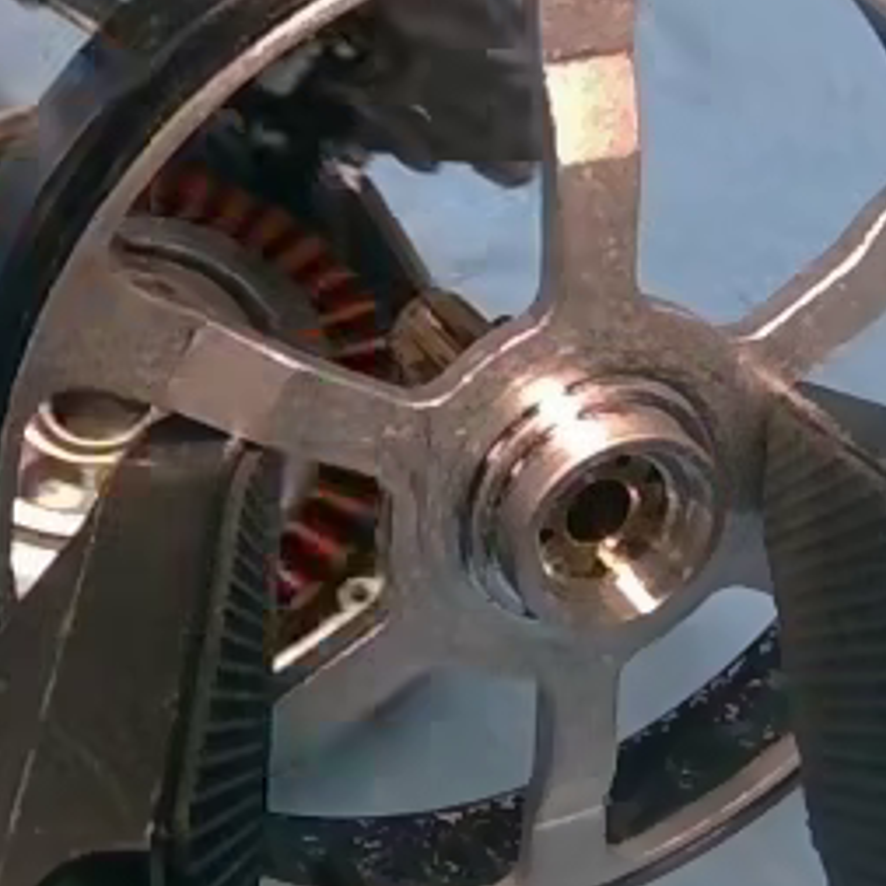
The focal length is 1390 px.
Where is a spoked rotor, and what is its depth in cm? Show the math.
Location: (565, 474)
Opposite edges: (132, 10), (752, 588)
Span in pixels = √((752 − 132)² + (588 − 10)²) = 848 px
Real span ≈ 5.9 cm
Distance = focal length × real span ÷ span in pixels = 1390 × 5.9 ÷ 848 = 9.7 cm
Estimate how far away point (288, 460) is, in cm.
9.9
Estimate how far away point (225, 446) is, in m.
0.083
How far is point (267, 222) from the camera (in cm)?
16.2
